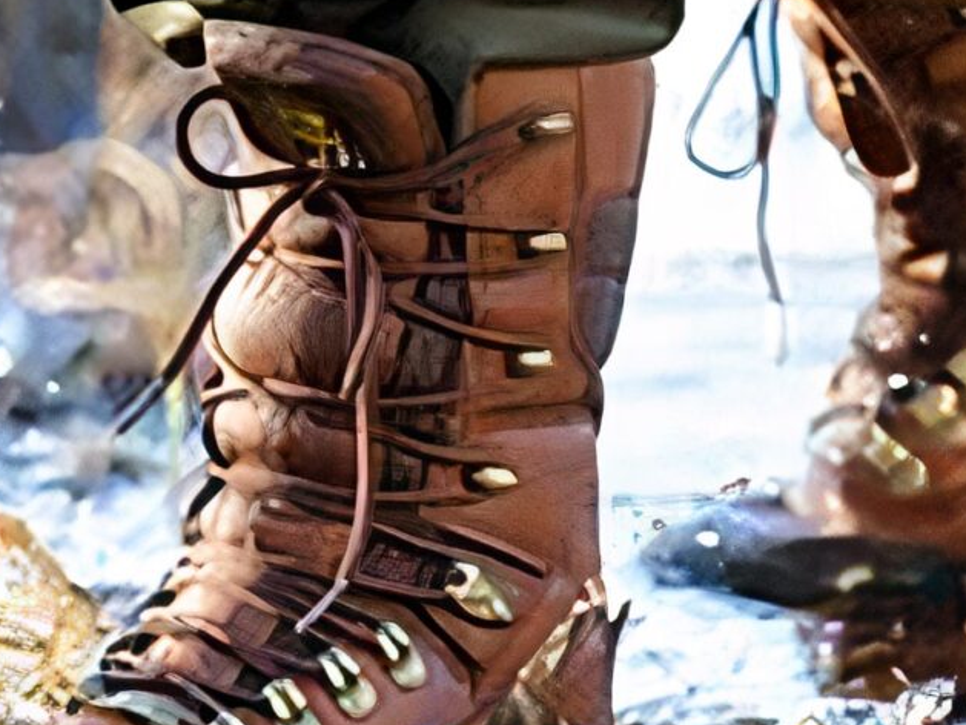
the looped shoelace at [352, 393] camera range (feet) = 5
